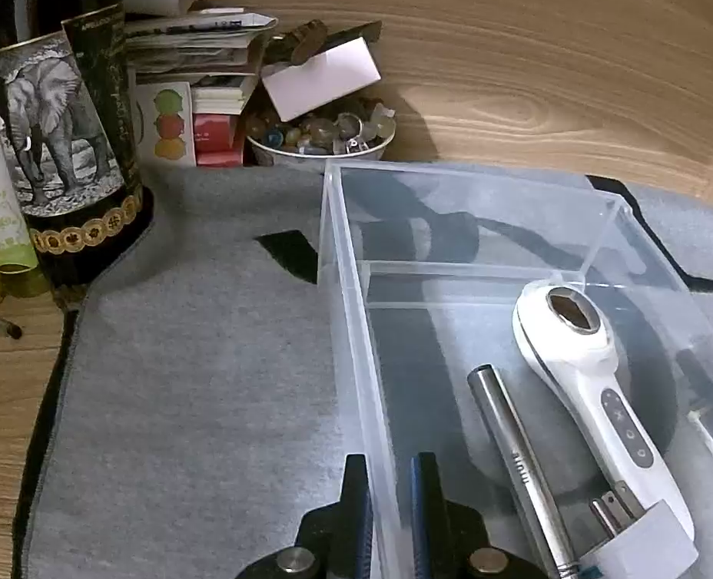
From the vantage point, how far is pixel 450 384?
217 millimetres

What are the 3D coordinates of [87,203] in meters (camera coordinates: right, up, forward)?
(-0.129, 0.044, 0.199)

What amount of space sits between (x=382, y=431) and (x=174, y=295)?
166mm

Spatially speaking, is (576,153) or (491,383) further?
(576,153)

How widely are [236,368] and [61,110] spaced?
0.473ft

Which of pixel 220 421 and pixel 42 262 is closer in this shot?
pixel 220 421

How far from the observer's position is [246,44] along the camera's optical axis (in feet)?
0.762

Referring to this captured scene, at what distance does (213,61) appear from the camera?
0.237 meters

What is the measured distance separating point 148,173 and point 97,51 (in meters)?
0.108

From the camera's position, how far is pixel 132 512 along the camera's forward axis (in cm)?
15.7

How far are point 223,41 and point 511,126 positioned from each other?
0.921ft

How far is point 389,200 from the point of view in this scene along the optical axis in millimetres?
222

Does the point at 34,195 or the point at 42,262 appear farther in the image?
the point at 42,262

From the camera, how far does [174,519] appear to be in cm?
15.7

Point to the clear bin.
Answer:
[592,222]

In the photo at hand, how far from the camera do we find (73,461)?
0.170 metres

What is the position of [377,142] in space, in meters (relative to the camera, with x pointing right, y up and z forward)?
(0.014, 0.104, 0.322)

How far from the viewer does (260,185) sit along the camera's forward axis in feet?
0.932
